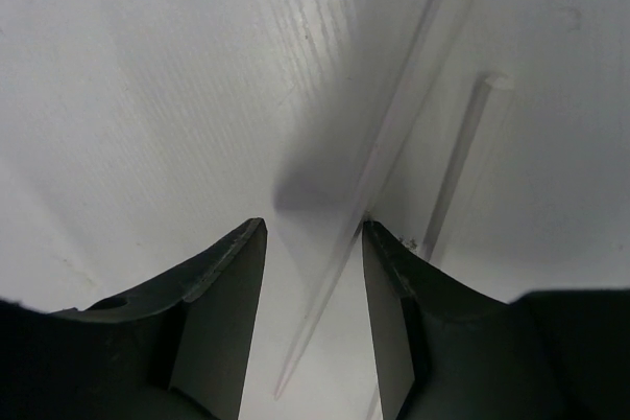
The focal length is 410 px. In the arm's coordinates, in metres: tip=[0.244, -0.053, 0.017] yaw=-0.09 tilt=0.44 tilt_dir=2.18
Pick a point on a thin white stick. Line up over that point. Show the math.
Thin white stick: at (449, 6)
Where the gripper would land: (320, 218)
Offset right in the picture ≈ 0.036 m
Offset up in the picture ≈ 0.077 m
Picture right, in the arm's axes = (cos(yaw), sin(yaw)) = (cos(-0.09), sin(-0.09)) = (0.996, -0.090)
Picture up, in the arm's axes = (-sin(yaw), cos(yaw)) = (0.090, 0.996)
Move = offset right * picture right + offset up * picture up = 0.036 * (0.996, -0.090) + 0.077 * (0.090, 0.996) = (0.043, 0.073) m
Goal = tip + move = (0.244, -0.053) + (0.043, 0.073) = (0.287, 0.020) m
Distance to move = sqrt(0.043^2 + 0.073^2) = 0.085 m
Lined up already (within 0.02 m)? 0.085 >= 0.02, so no
